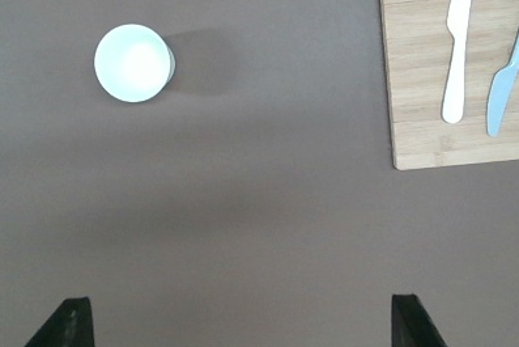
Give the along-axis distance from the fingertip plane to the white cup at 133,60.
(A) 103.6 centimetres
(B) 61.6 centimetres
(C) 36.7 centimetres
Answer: (C) 36.7 centimetres
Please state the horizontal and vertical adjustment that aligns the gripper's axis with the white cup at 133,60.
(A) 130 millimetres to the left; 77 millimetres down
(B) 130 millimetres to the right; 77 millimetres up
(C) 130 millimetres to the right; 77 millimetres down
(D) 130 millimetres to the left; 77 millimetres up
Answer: (D) 130 millimetres to the left; 77 millimetres up
